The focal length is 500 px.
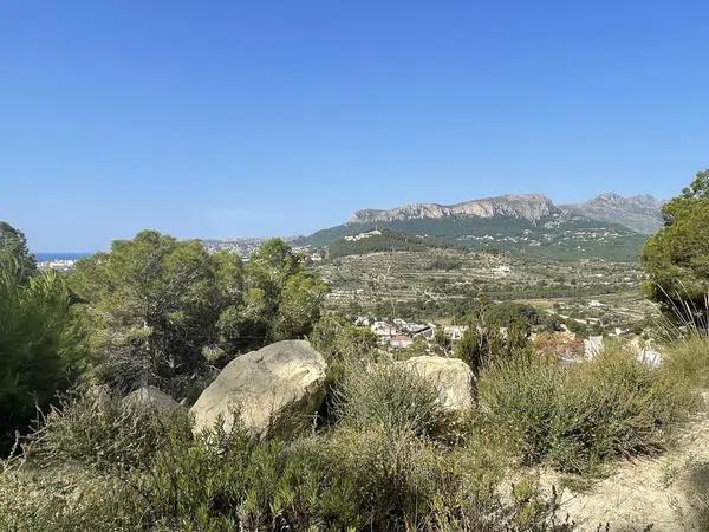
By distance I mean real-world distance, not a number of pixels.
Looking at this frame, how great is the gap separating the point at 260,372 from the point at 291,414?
2.10ft

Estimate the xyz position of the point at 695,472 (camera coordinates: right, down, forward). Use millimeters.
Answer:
(2693, 1629, 3957)

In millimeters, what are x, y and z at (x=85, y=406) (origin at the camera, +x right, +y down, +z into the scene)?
(-2133, 1111, 3975)

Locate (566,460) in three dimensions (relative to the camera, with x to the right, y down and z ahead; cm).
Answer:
(169, 155, 400)

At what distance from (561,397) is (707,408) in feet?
7.72

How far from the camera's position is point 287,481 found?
2311 mm

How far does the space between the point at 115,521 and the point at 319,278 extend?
16.6 m

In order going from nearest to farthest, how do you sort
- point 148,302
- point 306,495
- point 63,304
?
point 306,495 < point 63,304 < point 148,302

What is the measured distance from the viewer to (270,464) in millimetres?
2416

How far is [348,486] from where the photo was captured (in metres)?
2.43

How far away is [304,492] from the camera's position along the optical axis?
2.25 meters

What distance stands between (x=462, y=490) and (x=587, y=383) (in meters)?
2.45

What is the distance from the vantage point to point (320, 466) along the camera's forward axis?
285cm

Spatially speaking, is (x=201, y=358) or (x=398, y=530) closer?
(x=398, y=530)

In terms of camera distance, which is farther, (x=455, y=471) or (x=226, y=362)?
(x=226, y=362)

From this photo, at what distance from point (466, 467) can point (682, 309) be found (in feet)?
41.5

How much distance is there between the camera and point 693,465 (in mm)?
4094

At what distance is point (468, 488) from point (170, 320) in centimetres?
1354

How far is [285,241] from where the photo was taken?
19312 millimetres

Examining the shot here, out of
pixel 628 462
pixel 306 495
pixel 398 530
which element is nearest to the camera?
pixel 306 495

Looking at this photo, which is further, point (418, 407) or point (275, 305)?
point (275, 305)

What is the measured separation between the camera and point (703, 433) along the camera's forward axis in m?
4.79

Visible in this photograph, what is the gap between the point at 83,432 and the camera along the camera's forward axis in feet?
12.4
